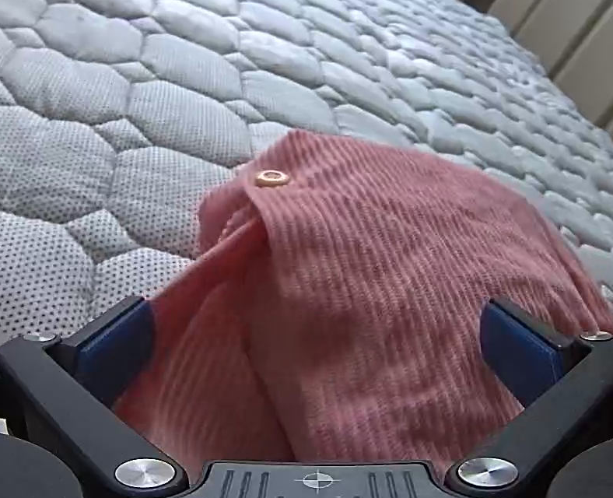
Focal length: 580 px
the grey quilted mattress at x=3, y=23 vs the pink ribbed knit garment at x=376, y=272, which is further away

The grey quilted mattress.

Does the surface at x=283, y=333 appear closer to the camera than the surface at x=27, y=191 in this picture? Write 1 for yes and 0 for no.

1

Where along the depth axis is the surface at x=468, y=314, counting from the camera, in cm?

15.7 cm.

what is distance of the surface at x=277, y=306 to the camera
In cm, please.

15.5 cm.

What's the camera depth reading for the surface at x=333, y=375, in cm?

14.6 cm.

